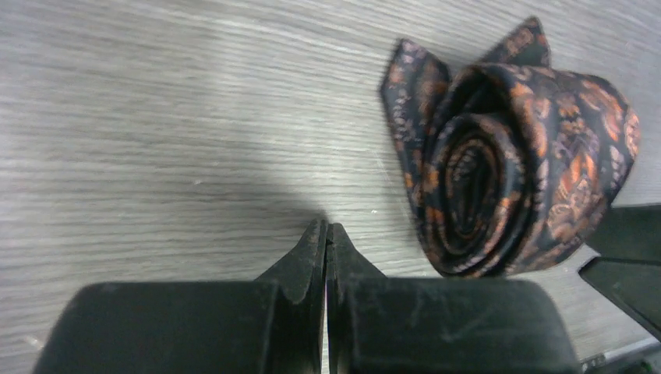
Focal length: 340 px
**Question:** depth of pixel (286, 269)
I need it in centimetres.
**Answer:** 9.0 centimetres

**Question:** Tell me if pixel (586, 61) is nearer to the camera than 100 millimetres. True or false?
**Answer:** false

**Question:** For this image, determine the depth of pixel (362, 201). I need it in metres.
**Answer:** 0.159 metres

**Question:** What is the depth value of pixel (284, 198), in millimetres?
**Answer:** 141 millimetres

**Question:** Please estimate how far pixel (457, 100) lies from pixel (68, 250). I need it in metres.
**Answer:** 0.157 metres

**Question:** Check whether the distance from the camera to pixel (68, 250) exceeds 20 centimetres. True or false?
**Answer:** false

